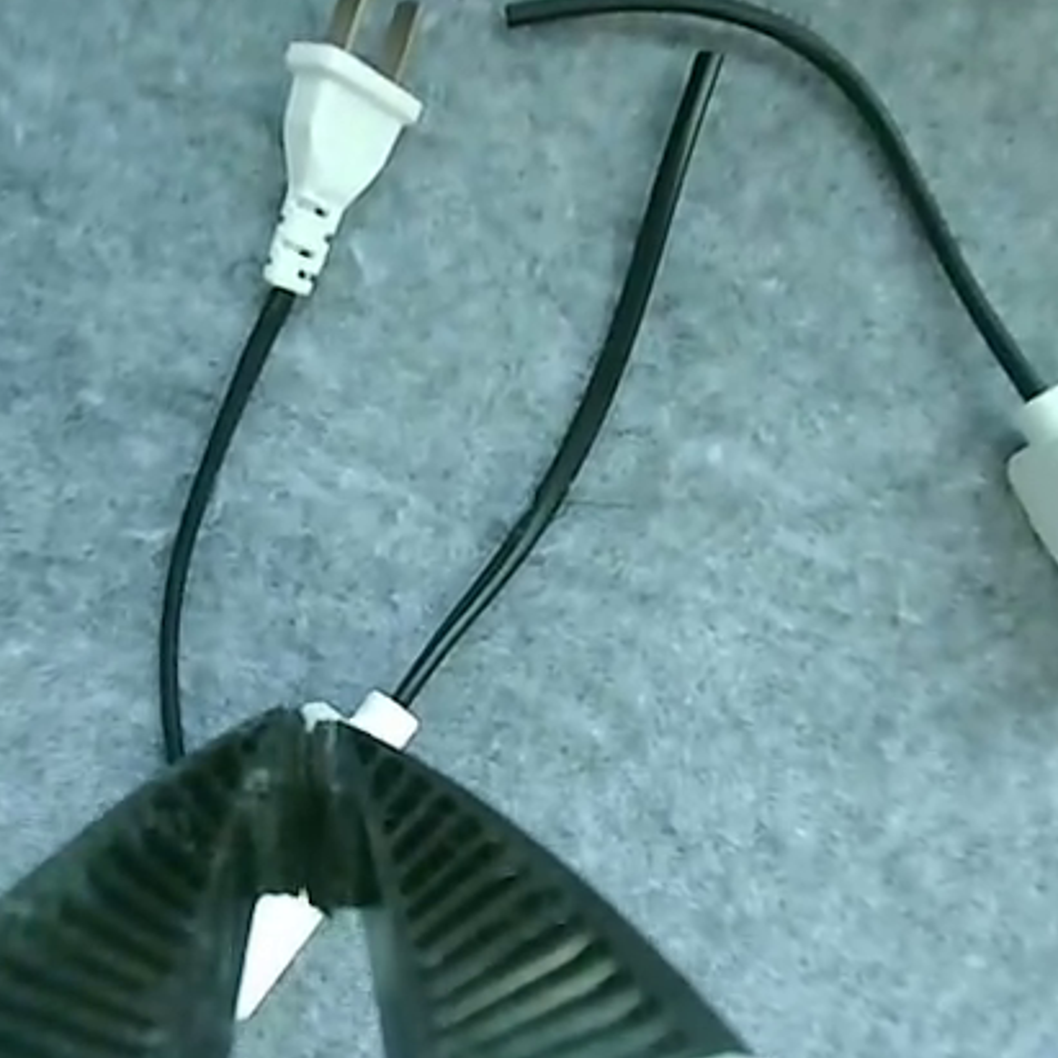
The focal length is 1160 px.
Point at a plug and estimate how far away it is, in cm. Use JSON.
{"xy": [351, 109], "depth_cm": 20.0}
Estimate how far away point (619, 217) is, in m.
0.220
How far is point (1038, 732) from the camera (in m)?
0.221
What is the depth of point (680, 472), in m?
0.219
